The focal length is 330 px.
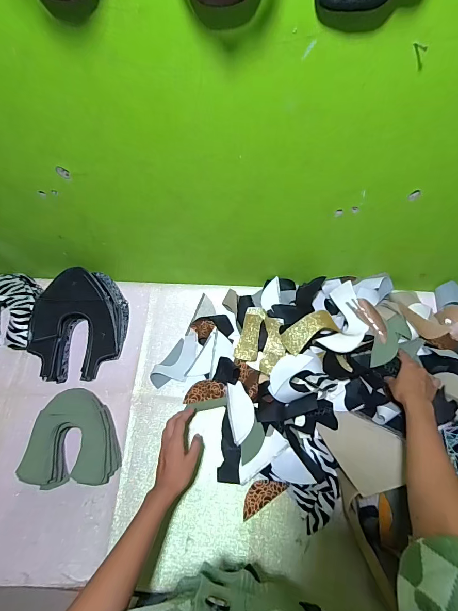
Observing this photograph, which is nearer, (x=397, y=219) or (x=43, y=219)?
(x=397, y=219)

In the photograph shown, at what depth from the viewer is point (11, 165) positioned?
0.53 meters

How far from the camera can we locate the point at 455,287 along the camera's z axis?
71.2 cm

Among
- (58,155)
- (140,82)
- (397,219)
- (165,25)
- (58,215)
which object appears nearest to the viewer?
(165,25)

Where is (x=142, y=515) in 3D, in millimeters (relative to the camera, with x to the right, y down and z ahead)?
(-127, 309, 483)

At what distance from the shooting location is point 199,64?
0.37 meters

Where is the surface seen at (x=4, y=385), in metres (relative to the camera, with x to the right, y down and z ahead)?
(-0.501, 0.179, 0.739)

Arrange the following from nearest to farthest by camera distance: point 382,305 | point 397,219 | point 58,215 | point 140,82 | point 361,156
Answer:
point 140,82
point 361,156
point 397,219
point 58,215
point 382,305

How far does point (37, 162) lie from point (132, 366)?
1.418 feet

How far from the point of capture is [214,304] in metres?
0.79

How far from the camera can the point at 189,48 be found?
36.0cm

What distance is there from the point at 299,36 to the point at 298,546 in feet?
2.45

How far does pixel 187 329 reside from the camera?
2.510 feet

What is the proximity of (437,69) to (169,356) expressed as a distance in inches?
25.42

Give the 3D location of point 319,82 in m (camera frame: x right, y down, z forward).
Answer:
(0.105, -0.259, 0.377)

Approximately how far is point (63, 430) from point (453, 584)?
2.127 feet

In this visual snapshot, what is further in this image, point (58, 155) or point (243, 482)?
point (243, 482)

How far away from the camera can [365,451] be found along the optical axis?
563 mm

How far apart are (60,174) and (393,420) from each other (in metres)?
0.71

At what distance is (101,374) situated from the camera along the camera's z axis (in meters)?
0.73

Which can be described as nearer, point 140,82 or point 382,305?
point 140,82

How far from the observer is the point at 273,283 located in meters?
0.76

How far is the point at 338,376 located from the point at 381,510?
24.1 centimetres
